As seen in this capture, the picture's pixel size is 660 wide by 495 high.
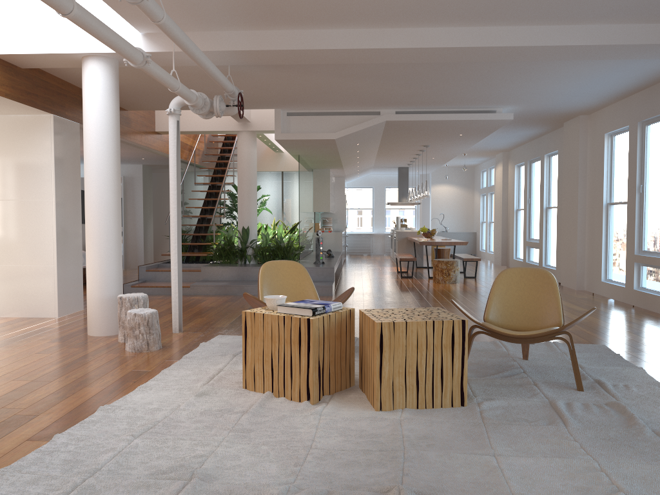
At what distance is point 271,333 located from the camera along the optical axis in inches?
139

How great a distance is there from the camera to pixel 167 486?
234 cm

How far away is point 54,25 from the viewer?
17.1ft

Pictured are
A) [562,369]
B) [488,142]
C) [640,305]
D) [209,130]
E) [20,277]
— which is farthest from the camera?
[488,142]

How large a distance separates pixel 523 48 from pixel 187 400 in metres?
4.09

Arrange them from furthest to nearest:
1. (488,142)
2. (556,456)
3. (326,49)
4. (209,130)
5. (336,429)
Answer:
(488,142) > (209,130) > (326,49) > (336,429) > (556,456)

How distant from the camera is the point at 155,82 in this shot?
669 centimetres

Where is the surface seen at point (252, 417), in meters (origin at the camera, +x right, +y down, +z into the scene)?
(-0.43, 0.94, 3.14)

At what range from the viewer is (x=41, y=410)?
10.9 ft

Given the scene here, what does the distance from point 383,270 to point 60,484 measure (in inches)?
409

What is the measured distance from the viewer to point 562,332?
3.73 meters

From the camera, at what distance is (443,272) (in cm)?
984

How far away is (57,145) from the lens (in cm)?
644

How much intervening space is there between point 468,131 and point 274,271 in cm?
542

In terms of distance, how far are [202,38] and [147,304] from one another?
8.07ft

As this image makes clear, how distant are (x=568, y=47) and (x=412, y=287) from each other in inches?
194

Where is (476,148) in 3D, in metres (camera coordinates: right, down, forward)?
(3.30, -2.23, 12.88)

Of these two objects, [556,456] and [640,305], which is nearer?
[556,456]

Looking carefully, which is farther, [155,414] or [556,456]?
[155,414]

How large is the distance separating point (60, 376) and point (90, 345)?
99cm

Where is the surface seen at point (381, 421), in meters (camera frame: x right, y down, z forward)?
(0.28, 0.94, 3.09)

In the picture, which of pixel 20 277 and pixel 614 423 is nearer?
pixel 614 423

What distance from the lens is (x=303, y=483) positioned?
7.72 feet
